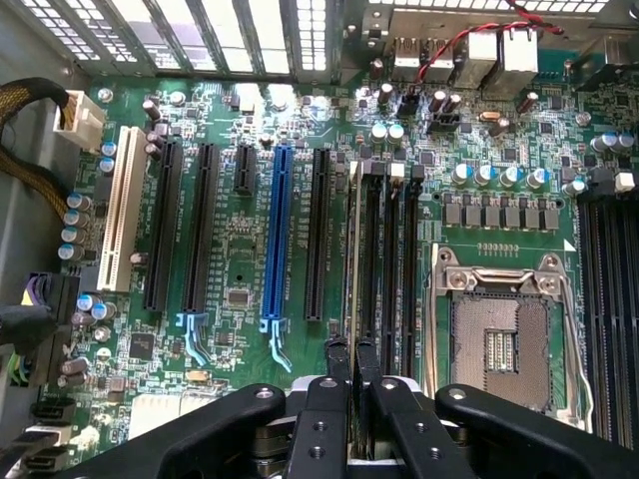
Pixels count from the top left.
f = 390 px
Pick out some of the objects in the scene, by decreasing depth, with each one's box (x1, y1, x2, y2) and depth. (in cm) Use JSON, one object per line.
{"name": "silver capacitor", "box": [142, 100, 162, 122], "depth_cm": 20.9}
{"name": "green computer motherboard", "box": [45, 53, 637, 463], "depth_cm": 20.9}
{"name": "black RAM slot", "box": [234, 146, 257, 196], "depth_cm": 20.8}
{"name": "silver capacitor", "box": [377, 83, 393, 105], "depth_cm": 20.7}
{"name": "silver capacitor", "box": [428, 91, 446, 113], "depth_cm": 20.6}
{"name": "black PCIe slot", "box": [380, 183, 400, 375], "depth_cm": 20.5}
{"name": "black PCIe slot", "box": [183, 144, 220, 312], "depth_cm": 20.5}
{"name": "black PCIe slot", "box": [144, 140, 184, 312], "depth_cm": 20.4}
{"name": "silver capacitor", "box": [66, 193, 92, 212], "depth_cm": 20.3}
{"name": "white power connector", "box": [53, 91, 106, 154], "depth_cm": 20.2}
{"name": "silver capacitor", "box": [63, 210, 90, 228], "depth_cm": 20.2}
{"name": "black RAM slot", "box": [579, 200, 639, 448], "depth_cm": 20.2}
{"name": "silver capacitor", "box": [61, 227, 87, 244], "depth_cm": 20.0}
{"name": "black RAM slot", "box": [305, 149, 330, 321], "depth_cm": 19.9}
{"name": "black PCIe slot", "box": [360, 178, 381, 337], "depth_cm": 19.9}
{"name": "blue PCIe slot", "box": [260, 146, 294, 372], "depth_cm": 19.9}
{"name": "silver capacitor", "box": [58, 243, 85, 261], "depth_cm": 19.9}
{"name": "black RAM slot", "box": [401, 180, 421, 377], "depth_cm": 19.7}
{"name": "silver capacitor", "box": [61, 357, 90, 375], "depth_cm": 19.2}
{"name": "white PCI slot", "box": [98, 127, 147, 292], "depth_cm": 19.2}

